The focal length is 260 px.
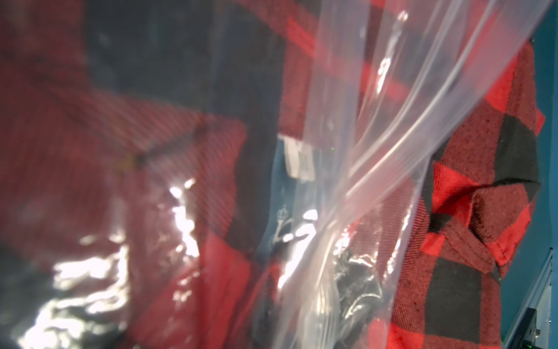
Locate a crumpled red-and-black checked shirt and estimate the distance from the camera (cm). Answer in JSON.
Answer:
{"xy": [474, 285], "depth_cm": 13.7}

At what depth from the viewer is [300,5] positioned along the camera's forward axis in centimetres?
7.4

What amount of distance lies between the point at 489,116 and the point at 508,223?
6.8cm

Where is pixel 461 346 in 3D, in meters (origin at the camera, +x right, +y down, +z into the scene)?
(0.105, 0.093, 0.132)

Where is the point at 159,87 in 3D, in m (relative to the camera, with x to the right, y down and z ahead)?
(-0.025, -0.017, 0.060)

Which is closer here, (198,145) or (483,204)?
(198,145)

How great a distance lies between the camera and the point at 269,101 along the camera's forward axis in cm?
7.1

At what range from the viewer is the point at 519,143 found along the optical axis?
0.505 ft

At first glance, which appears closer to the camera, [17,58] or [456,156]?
[17,58]

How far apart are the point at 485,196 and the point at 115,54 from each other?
7.09 inches

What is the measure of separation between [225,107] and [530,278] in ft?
1.705

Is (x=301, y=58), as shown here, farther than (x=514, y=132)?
No

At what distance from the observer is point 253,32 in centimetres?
6.8

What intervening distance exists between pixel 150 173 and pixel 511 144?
0.198 metres

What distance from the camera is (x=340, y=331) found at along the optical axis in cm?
9.6

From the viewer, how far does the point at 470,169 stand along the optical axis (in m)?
0.141

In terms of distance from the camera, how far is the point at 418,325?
12.4cm

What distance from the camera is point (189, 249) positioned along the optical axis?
0.065 meters
